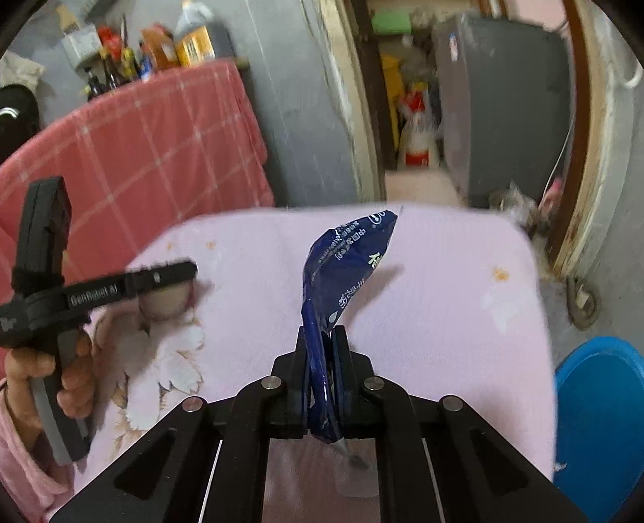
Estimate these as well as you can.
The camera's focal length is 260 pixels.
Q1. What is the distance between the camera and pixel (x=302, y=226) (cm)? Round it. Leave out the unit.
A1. 24

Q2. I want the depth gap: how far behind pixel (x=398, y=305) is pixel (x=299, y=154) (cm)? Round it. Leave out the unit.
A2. 50

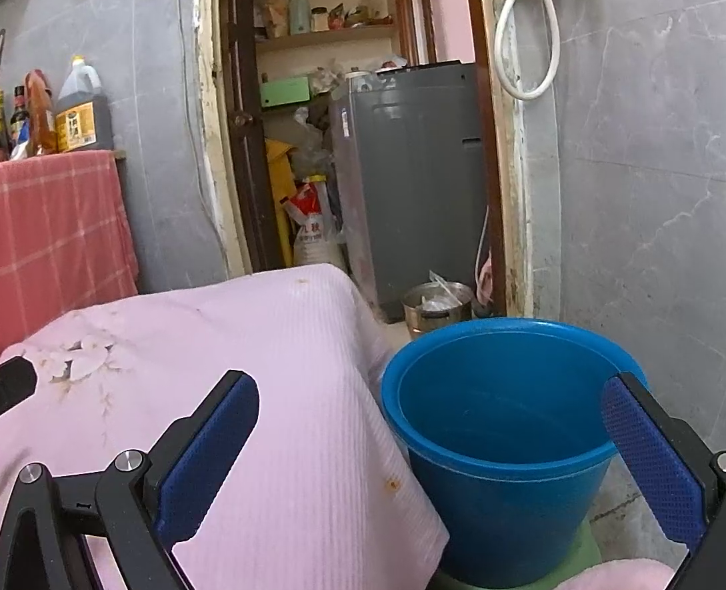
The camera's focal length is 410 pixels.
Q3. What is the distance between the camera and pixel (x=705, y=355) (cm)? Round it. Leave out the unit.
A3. 54

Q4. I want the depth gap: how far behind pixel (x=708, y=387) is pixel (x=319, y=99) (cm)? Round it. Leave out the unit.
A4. 117

